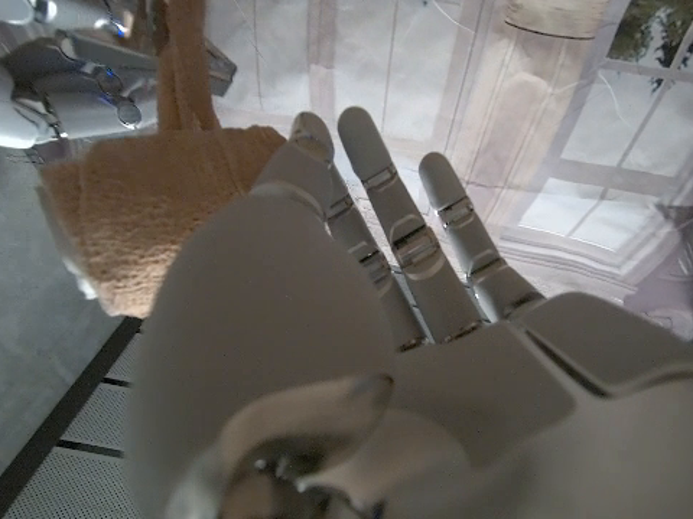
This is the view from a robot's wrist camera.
Query: What's the depth of the spot at [396, 162] in this frame? No need to be exact.
Result: 53 cm
Query: Find the distance between the spot at [396, 162] and the spot at [51, 444]. No need to be exact.
Result: 128 cm
Query: Tell me the distance from the viewpoint to the spot at [224, 20]. No need to be exact.
Result: 48 cm
Query: What depth does the camera see the spot at [609, 114] at? No need to be exact.
Result: 41 cm
Query: What's the z-distance of the spot at [315, 54] from the camera? No need to be exact.
Result: 45 cm
Query: How much distance separates the camera from the spot at [338, 84]? No need to be exact.
Result: 47 cm
